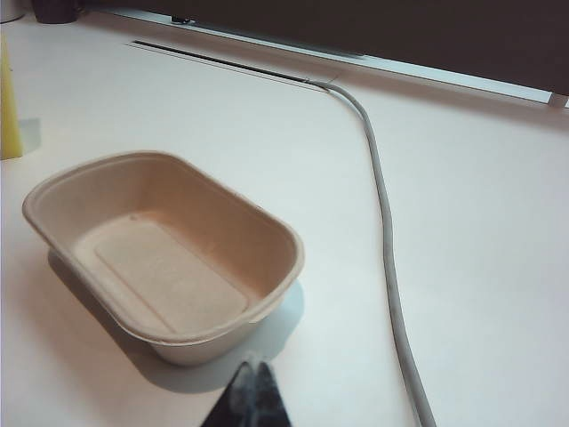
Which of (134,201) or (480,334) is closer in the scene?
(480,334)

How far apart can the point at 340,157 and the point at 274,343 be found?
248 millimetres

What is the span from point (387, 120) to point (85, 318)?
41.5cm

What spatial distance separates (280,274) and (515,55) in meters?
0.541

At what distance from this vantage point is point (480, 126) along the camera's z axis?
53.0 centimetres

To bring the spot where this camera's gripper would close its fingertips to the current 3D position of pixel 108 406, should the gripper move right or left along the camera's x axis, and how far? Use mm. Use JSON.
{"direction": "left", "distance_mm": 86}

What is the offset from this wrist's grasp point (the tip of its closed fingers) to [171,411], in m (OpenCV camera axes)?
(-0.053, 0.059, 0.102)

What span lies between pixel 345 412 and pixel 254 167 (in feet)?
0.842

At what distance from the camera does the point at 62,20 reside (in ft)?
2.630

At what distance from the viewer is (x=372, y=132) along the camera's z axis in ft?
1.610

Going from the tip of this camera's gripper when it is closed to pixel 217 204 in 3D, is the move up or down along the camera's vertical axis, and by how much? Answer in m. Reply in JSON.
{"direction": "up", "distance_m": 0.051}

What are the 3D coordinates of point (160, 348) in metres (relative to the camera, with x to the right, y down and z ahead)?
(-0.069, 0.072, 0.216)

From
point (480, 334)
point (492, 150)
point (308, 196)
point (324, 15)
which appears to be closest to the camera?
point (480, 334)

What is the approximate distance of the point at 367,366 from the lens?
0.795ft

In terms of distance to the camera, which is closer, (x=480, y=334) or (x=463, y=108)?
(x=480, y=334)

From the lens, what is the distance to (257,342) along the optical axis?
25.0 centimetres

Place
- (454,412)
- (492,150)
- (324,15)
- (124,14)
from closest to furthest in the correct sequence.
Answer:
(454,412), (492,150), (324,15), (124,14)

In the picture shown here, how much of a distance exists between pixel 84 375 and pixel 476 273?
0.274 meters

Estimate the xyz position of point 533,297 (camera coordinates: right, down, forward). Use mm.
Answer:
(176, 61, 294)

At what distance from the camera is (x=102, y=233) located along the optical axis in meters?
0.316

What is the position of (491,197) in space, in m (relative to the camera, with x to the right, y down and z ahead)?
(0.195, -0.015, 0.396)

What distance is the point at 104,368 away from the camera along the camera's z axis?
230 mm

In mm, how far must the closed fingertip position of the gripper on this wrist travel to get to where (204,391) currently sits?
129

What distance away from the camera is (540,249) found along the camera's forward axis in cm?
33.9

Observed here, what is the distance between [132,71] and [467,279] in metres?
0.545

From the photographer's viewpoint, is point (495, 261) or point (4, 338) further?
point (495, 261)

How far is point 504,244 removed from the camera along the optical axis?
1.119 feet
